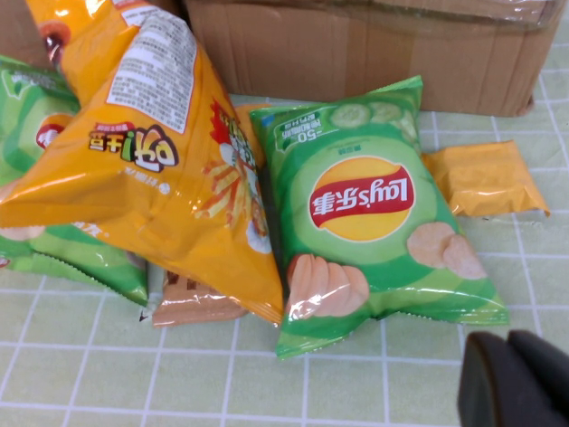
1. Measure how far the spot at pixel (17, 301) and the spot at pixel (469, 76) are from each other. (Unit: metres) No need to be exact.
0.37
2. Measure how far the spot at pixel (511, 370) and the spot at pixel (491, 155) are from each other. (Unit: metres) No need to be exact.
0.33
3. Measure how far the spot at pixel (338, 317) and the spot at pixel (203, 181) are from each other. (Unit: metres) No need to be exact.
0.12
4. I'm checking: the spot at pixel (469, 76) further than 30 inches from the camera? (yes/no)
no
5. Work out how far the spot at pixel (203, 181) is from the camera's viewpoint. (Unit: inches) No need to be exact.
12
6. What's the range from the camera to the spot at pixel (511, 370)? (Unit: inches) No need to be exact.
4
